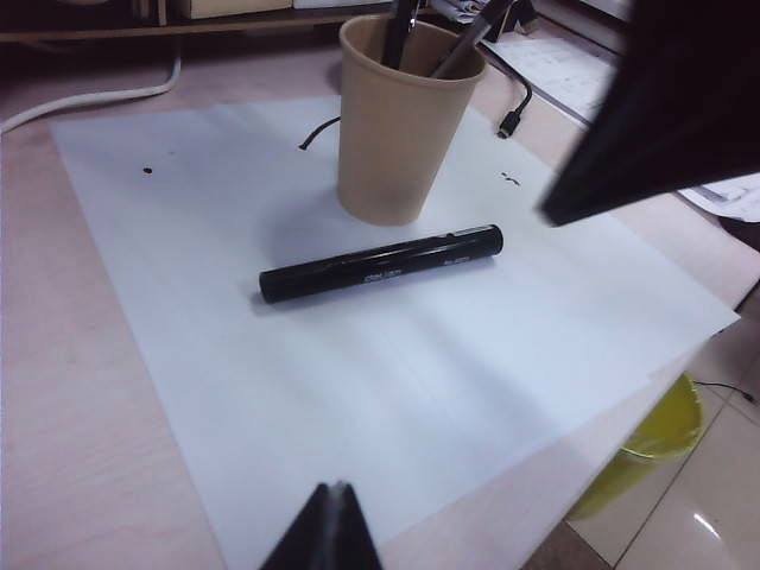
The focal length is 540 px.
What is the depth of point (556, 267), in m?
0.319
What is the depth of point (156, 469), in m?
0.186
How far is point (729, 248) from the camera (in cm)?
38.0
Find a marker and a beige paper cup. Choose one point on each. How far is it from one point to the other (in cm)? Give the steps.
Marker: pixel (378, 264), depth ~ 26.8 cm
Beige paper cup: pixel (399, 115), depth ~ 25.7 cm
Gap across the image ~ 7.1 cm
Depth gap = 26.8 - 25.7 = 1.1 cm
Straight-line distance = sqrt(gap across the image**2 + depth gap**2) = sqrt(7.1**2 + 1.1**2) = 7.2 cm
